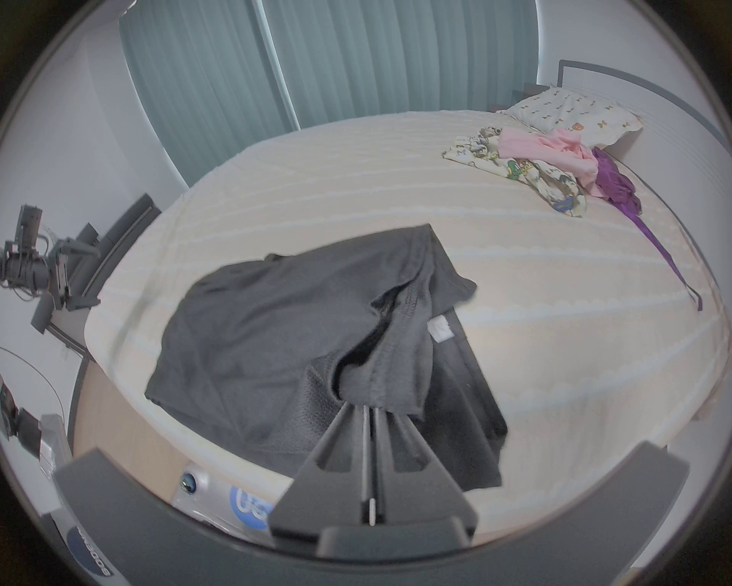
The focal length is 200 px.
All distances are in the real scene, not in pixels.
Going straight from point [287, 207] to point [376, 300] covers 27.6 cm.
The photo places point [378, 158] at a depth of 39.6 cm.
The distance between the camera and point [455, 169] comes out to 31.5 cm.
From where the picture was taken, point [431, 357] is about 12.4 cm away.
From the look of it, point [372, 269] is 16.6 cm from the camera.
The estimated depth of point [376, 300] from the camera is 15.1 cm.
Point [287, 207] lies at roughly 32.3 cm from the camera.
